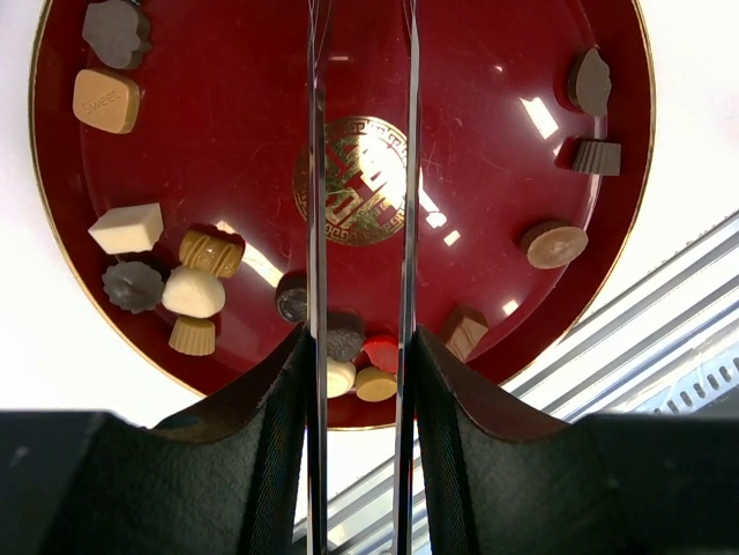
Question: How far do the fingertips need to slide left or right to match up with the chocolate?
Answer: Left 11.3 cm.

Question: Looking at the image, how far left or right of the fingertips is the red plate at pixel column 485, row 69?
Answer: Right 6.3 cm.

Question: Distance the end effector must still advance to draw level with the red plate?
Answer: 14.5 cm.

Question: Would the chocolate remain out ahead of the end effector after it moves 16 cm forward? (Y/N)
Answer: N.

